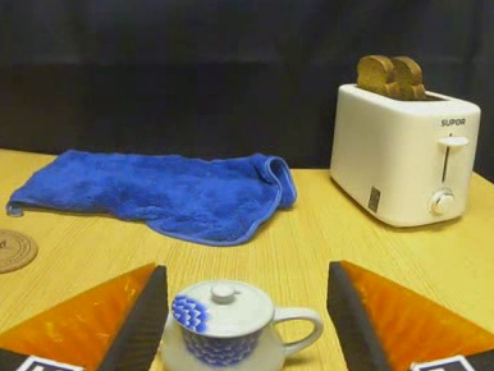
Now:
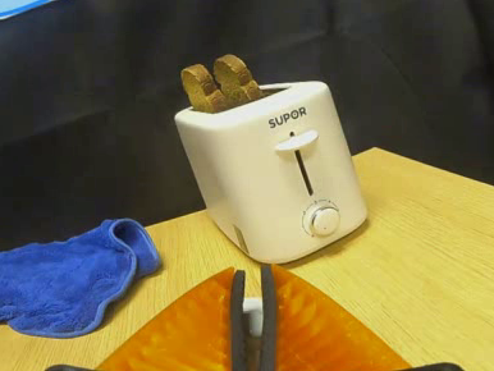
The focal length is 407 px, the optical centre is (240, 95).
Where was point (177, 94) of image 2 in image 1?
[344, 70]
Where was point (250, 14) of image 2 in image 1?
[413, 26]
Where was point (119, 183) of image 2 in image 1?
[258, 125]
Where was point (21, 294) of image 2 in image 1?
[169, 199]
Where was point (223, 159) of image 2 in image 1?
[397, 136]
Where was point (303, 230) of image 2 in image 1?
[427, 207]
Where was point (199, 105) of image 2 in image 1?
[369, 87]
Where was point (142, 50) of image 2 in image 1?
[326, 27]
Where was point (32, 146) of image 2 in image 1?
[202, 74]
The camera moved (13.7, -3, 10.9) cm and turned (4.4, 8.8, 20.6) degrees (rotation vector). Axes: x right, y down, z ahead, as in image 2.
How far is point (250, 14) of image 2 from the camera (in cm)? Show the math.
Same point in image 1: (413, 26)
Lens distortion: too large to triangulate
Estimated depth ≈ 61.7 cm
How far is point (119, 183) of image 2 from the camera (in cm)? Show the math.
Same point in image 1: (258, 125)
Lens distortion: too large to triangulate
Estimated depth ≈ 55.5 cm
